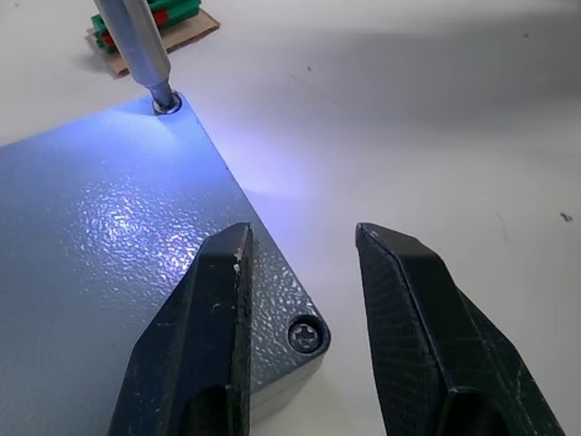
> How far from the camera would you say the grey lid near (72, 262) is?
4.1in from the camera.
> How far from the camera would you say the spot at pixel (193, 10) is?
8.2in from the camera.
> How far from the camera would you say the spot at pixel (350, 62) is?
8.3in from the camera.
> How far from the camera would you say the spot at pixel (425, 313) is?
2.8in from the camera.
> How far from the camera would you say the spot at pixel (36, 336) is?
3.8in from the camera.
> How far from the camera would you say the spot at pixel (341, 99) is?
7.8in from the camera.
